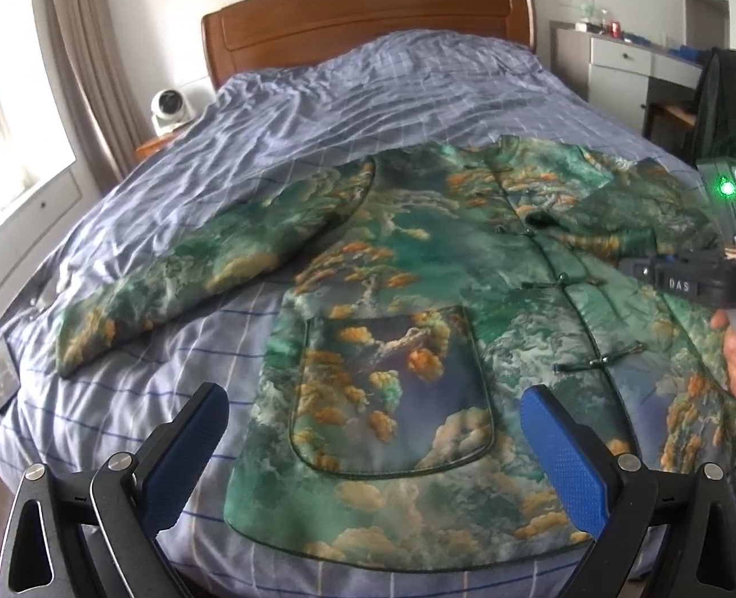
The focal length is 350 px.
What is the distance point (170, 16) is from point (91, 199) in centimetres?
124.6

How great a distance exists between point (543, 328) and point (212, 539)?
0.300 m

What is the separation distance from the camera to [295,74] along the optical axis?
4.542ft

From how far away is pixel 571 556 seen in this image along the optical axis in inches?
6.21

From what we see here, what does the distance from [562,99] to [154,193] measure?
3.927ft

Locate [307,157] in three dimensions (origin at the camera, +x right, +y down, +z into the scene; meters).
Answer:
(-0.111, -0.257, 0.597)

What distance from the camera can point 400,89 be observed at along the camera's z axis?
108.9 cm

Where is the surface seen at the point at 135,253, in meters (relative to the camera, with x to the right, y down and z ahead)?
(-0.379, -0.070, 0.478)

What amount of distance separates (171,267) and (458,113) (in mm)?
747

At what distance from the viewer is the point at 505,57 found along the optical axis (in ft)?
3.683

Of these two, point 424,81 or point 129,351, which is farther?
point 424,81

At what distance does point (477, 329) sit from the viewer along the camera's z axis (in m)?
0.269

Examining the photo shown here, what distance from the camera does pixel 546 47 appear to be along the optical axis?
57.16 inches

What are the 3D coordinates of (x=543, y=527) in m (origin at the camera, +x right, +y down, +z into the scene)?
(0.107, 0.142, 0.162)

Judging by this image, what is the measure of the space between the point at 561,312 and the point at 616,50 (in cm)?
176.0

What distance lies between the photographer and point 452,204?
1.388 ft

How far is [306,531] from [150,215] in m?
0.638

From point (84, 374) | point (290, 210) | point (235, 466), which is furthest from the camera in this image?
point (290, 210)

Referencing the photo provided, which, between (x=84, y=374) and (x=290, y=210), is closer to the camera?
(x=84, y=374)

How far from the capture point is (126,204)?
2.087 ft

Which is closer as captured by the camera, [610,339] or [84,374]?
[610,339]

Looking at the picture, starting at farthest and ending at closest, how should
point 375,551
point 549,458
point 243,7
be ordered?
1. point 243,7
2. point 375,551
3. point 549,458

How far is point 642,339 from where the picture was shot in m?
0.221
